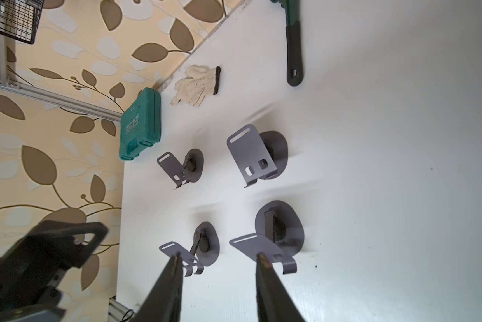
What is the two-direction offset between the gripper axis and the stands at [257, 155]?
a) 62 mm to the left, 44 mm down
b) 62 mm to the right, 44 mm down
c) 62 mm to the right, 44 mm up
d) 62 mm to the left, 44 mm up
b
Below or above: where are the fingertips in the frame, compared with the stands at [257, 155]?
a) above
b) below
b
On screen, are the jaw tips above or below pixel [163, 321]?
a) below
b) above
b
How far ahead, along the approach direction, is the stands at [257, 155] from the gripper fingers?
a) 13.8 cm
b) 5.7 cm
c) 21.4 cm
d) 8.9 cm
c
